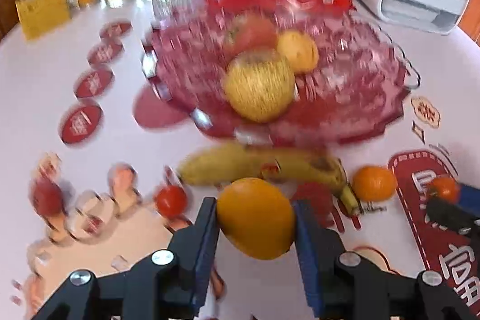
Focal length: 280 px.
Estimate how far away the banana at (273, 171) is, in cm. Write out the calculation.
Real size ≈ 13.9 cm
Opposite edges: (189, 156), (348, 185)
Apparent size = √((348 − 189)² + (185 − 156)²) = 162 px
Depth = focal length × real size / apparent size = 280 × 13.9 / 162 = 24.0 cm
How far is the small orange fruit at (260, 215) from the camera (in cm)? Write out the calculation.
Real size ≈ 2.9 cm
Opposite edges: (230, 241), (284, 195)
Apparent size = √((284 − 230)² + (241 − 195)²) = 71 px
Depth = focal length × real size / apparent size = 280 × 2.9 / 71 = 11.4 cm
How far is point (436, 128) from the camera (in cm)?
31.1
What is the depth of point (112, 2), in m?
0.447
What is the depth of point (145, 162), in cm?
24.7
